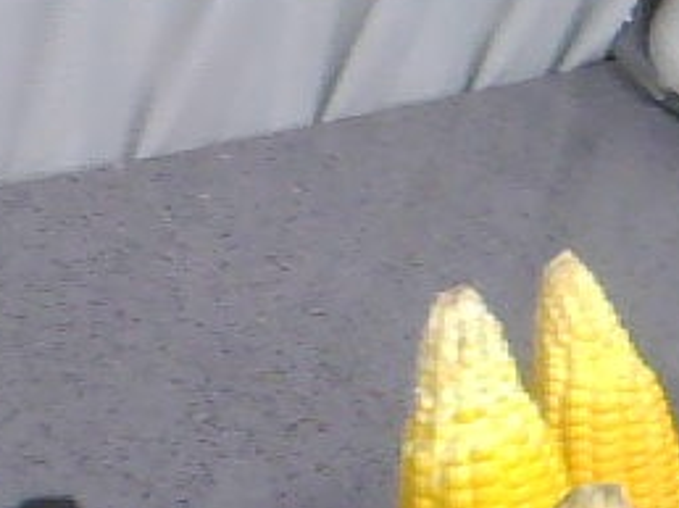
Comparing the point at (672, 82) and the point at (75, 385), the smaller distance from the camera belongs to the point at (75, 385).
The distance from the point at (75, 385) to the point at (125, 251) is 9.2 cm.
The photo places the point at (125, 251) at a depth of 60.5 cm.
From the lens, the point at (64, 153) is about 63.6 cm away.
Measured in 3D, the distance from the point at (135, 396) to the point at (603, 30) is 48.7 cm.
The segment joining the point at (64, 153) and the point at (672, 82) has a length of 43.2 cm.
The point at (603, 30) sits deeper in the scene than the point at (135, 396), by 35.1 cm.
